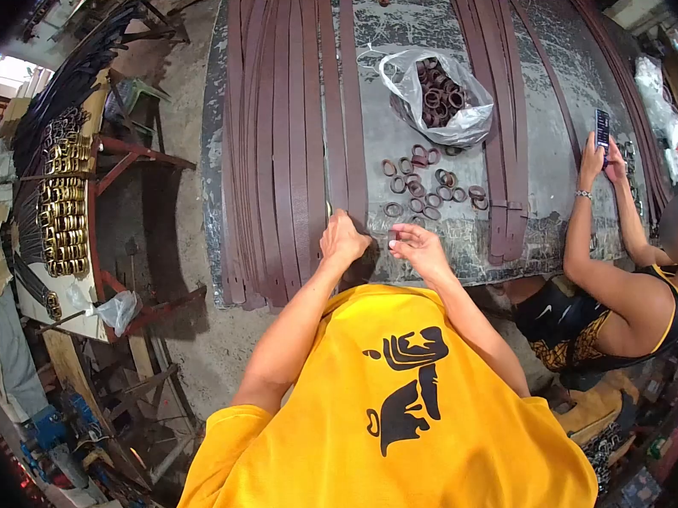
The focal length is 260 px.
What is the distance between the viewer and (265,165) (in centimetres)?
50.5

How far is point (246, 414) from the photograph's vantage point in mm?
230

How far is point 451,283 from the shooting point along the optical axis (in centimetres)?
37.9

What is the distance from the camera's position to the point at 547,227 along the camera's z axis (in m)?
0.48

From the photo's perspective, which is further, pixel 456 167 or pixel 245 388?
pixel 456 167

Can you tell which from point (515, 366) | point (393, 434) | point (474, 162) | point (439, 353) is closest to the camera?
point (393, 434)

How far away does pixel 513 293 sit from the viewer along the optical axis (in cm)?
65.0

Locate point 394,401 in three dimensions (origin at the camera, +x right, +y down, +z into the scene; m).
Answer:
(0.052, 0.144, 0.222)

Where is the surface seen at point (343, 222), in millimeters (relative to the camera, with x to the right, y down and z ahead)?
(8, -55, 455)

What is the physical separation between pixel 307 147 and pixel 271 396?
450 mm

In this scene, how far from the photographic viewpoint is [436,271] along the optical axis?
1.273ft

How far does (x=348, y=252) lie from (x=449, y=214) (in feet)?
0.78

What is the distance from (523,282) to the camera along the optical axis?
0.63 meters

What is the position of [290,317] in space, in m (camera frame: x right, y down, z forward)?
(-0.068, 0.087, 0.352)

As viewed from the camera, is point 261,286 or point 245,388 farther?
point 261,286

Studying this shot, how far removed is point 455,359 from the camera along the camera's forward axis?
0.26 metres

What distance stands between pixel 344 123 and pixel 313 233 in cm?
24.0

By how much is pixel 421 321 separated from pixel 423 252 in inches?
4.62

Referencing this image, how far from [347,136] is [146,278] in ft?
5.15

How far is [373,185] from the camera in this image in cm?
50.9

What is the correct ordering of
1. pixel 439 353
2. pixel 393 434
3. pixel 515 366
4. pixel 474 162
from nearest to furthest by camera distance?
1. pixel 393 434
2. pixel 439 353
3. pixel 515 366
4. pixel 474 162

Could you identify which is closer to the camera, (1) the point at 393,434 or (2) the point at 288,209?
(1) the point at 393,434

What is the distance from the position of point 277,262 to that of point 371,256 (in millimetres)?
191
